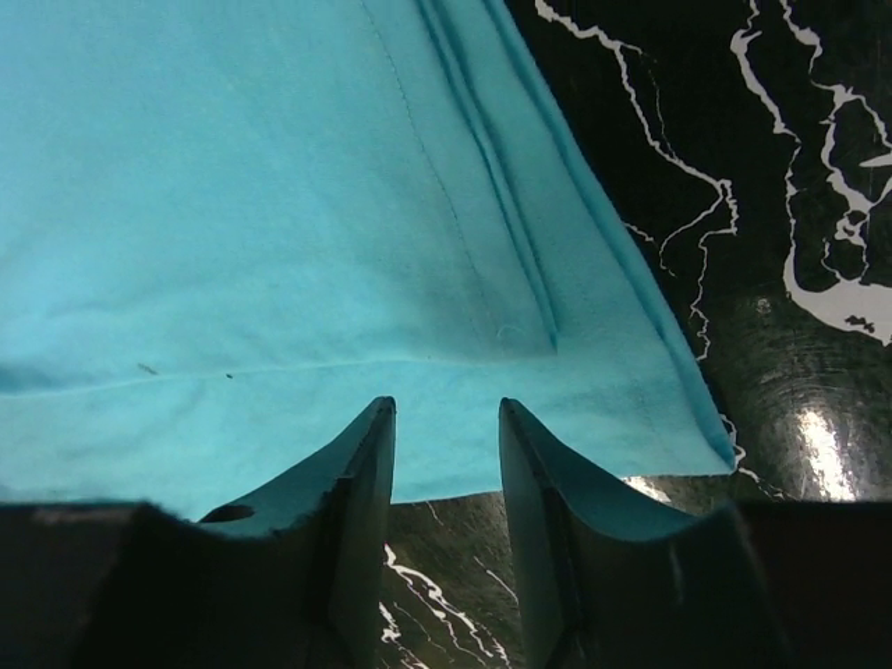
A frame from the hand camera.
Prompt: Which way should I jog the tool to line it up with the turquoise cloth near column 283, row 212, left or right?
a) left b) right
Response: a

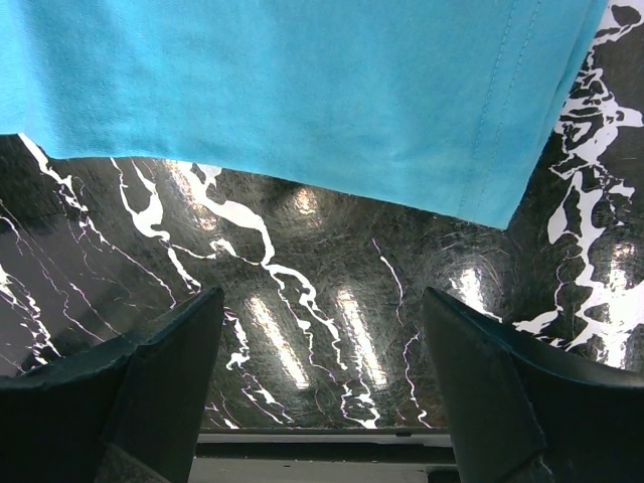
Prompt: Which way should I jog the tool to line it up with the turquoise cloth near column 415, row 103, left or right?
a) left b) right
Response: b

